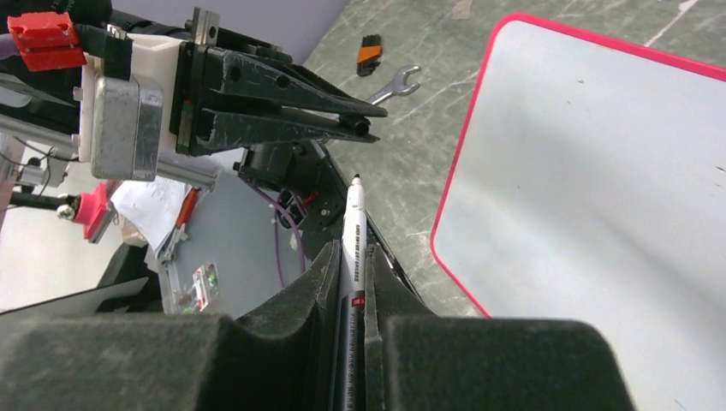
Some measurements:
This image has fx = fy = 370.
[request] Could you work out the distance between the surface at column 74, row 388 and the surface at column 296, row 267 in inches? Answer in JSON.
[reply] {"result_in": 24.0}
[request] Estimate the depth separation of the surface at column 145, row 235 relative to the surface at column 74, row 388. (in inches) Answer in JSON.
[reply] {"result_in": 37.8}
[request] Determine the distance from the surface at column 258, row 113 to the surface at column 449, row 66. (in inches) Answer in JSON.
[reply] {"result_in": 15.3}
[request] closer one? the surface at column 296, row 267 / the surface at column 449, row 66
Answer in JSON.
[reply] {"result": "surface at column 449, row 66"}
